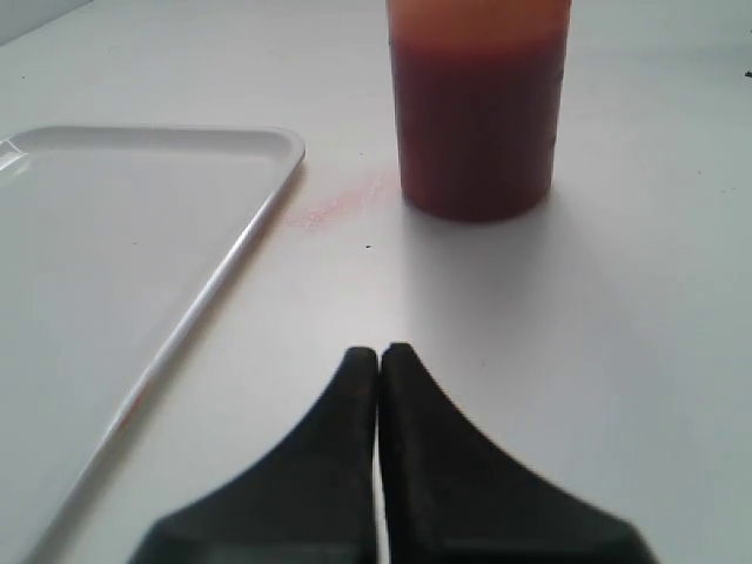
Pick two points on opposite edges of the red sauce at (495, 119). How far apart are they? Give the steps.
Physical size: about 6.5 cm
Edge pixels: (396, 121), (556, 118)
Size in the image = sqrt((556 - 396)^2 + (121 - 118)^2) = 160 px
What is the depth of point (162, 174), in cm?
31.4
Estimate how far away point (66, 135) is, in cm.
35.4
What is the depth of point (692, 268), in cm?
21.8
